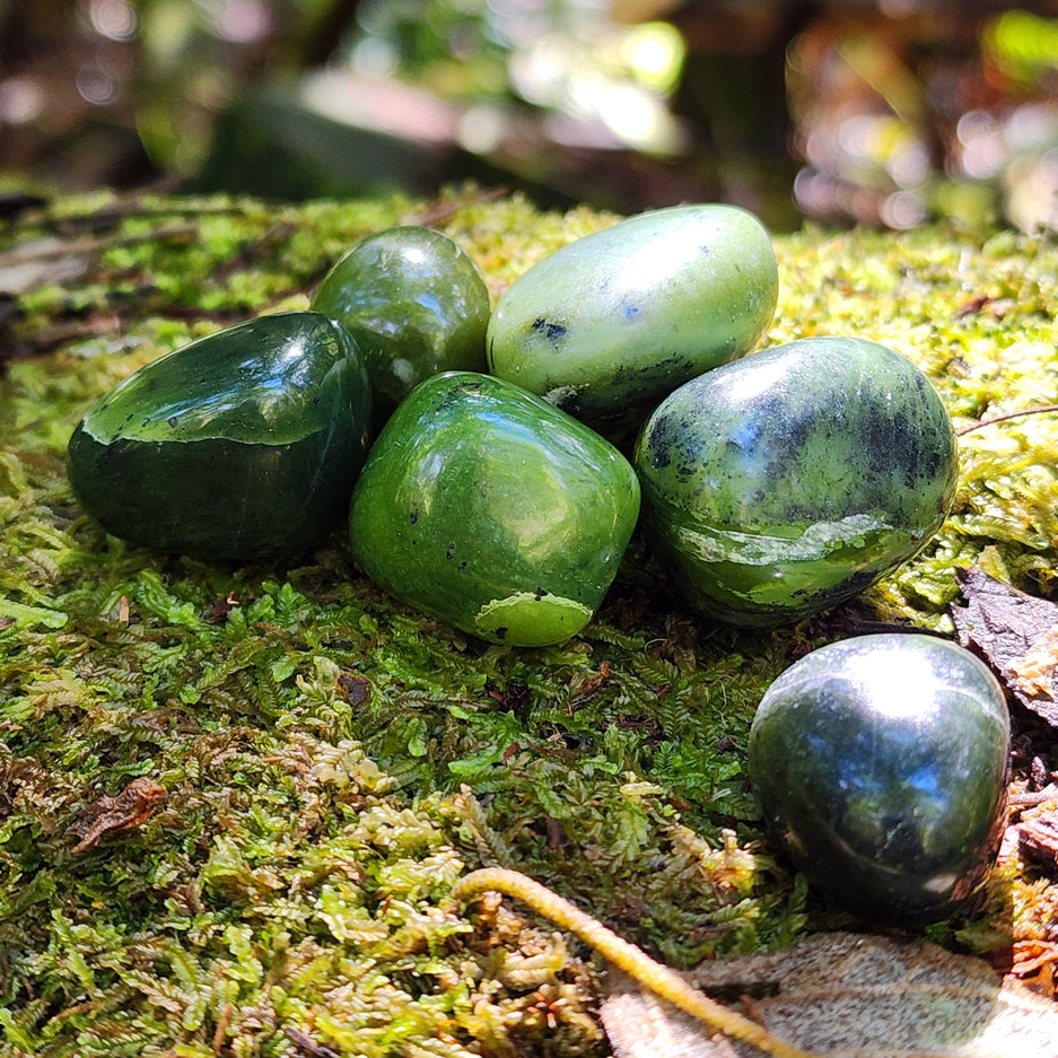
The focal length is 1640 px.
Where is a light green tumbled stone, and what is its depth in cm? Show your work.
Position in the image: (636, 311)
Edges: (493, 372), (772, 252)
Size in pixels = √((772 − 493)² + (372 − 252)²) = 304 px
Real size ≈ 3.1 cm
Distance from the camera = focal length × real size ÷ size in pixels = 1640 × 3.1 ÷ 304 = 16.7 cm
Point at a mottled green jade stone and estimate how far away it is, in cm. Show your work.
Position in the image: (794, 477)
Edges: (655, 542), (943, 408)
Size in pixels = √((943 − 655)² + (542 − 408)²) = 318 px
Real size ≈ 3.0 cm
Distance from the camera = focal length × real size ÷ size in pixels = 1640 × 3.0 ÷ 318 = 15.5 cm
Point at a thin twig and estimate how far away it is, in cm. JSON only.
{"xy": [1010, 417], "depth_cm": 18.0}
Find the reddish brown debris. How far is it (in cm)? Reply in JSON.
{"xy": [121, 812], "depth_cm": 14.6}
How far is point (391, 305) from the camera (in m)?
0.175
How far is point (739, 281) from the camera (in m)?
0.169
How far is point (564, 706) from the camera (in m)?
0.157
